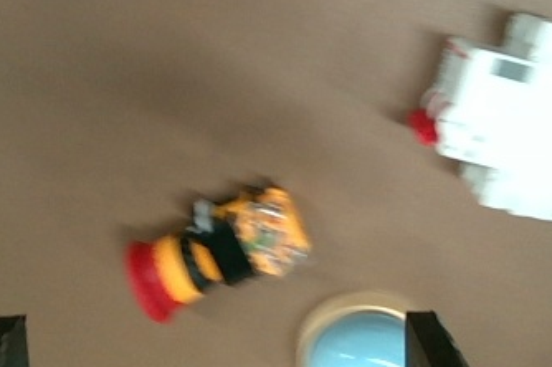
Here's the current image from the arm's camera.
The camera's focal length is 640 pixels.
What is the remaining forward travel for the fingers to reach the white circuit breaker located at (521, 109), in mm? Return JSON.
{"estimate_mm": 87}
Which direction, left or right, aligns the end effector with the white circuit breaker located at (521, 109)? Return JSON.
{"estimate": "right"}
